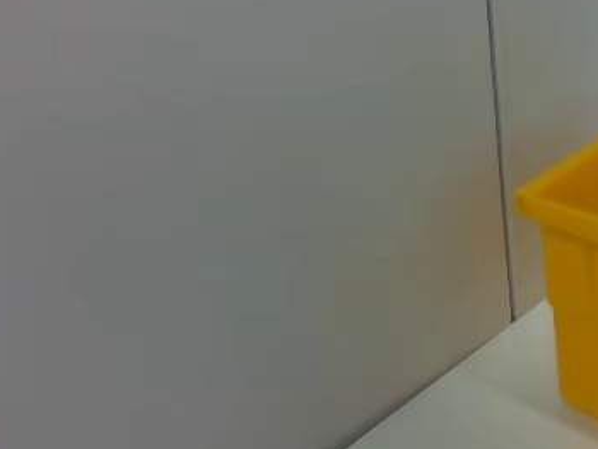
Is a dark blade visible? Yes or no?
No

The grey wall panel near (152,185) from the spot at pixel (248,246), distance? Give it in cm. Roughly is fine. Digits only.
5

